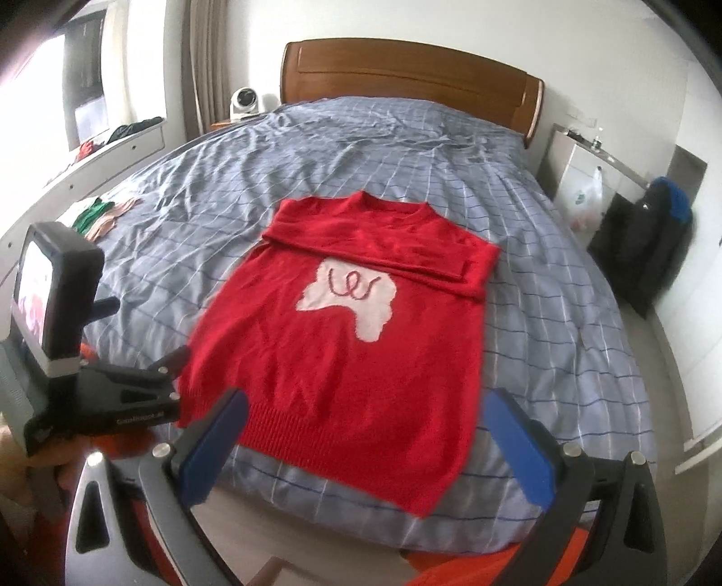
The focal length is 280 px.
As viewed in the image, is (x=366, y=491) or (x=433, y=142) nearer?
(x=366, y=491)

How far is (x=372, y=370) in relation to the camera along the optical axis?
28.3 cm

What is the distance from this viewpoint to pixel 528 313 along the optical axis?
383 mm

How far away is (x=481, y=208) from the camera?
1.849 ft

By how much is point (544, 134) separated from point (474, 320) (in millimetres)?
1928

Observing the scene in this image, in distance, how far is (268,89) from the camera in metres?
1.610

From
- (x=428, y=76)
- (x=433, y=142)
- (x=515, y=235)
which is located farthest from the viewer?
(x=428, y=76)

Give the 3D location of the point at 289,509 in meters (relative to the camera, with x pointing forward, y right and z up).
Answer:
(0.225, -0.077, -0.205)

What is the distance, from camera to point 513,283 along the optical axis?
41.6cm

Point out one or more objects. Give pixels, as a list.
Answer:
- white shelf (91,158)
- dark bag (650,244)

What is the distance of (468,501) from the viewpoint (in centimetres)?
21.4

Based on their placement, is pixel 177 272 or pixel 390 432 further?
pixel 177 272

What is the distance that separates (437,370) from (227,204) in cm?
51.3

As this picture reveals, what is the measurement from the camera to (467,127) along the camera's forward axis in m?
1.190

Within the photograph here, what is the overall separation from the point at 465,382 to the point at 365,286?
0.572ft

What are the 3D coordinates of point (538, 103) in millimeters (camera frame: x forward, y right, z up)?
(1127, 1104, 1311)

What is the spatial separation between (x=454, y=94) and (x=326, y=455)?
1.899 metres

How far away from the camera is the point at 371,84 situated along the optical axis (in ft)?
4.430
